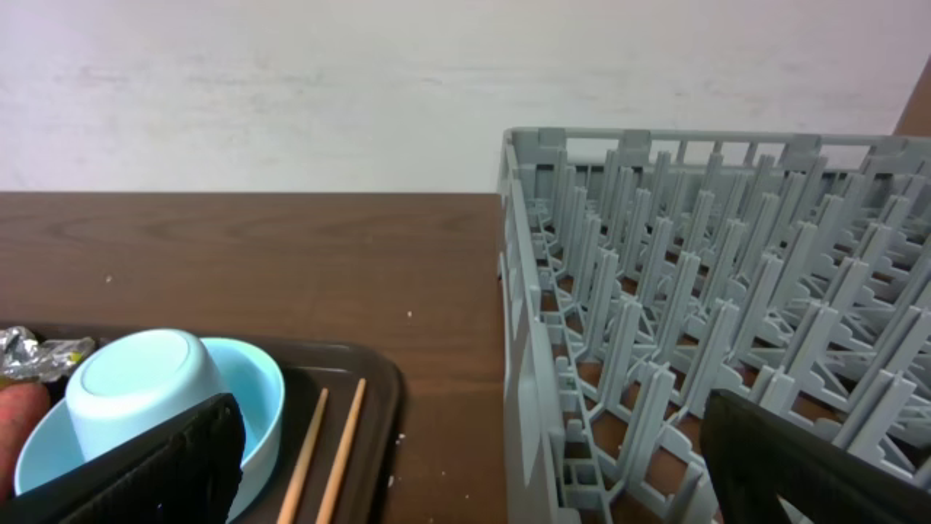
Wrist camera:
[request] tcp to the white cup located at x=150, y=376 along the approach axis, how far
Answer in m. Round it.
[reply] About 0.10 m.
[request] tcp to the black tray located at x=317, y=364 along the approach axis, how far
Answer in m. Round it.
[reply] About 0.21 m.
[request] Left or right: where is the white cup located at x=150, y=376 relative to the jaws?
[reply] For the white cup located at x=150, y=376, it's left.
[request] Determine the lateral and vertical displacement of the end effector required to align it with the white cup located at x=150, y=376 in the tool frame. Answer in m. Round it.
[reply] In gripper coordinates, pointing the fingers straight at the white cup located at x=150, y=376 calls for a shift of 0.14 m left and 0.06 m down.
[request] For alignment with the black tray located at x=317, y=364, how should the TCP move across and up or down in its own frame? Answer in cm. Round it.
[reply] Move the gripper 10 cm left and 14 cm down.
